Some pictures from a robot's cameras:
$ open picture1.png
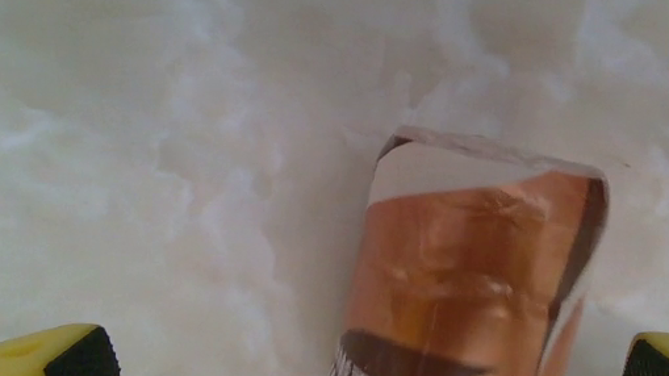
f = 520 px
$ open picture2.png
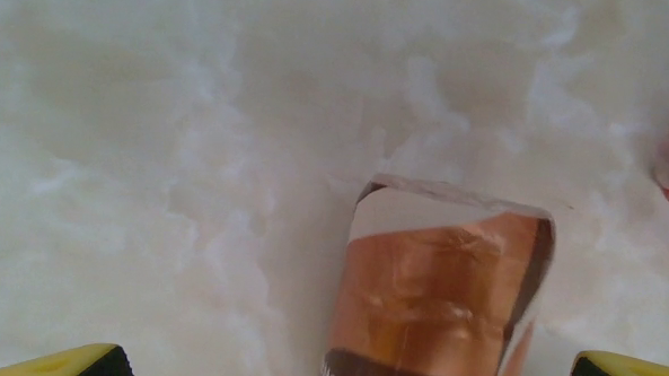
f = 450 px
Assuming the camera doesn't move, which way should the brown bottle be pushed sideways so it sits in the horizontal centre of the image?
left
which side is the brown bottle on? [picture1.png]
right
